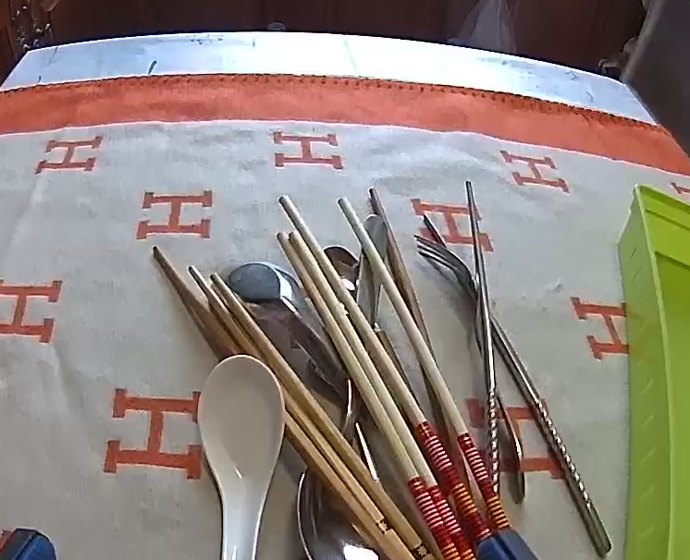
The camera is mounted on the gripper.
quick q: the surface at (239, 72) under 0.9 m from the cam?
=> yep
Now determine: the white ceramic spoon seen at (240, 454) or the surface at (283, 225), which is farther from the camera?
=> the surface at (283, 225)
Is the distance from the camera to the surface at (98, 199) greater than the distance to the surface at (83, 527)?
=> yep
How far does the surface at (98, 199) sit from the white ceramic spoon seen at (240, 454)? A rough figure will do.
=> 0.21 m
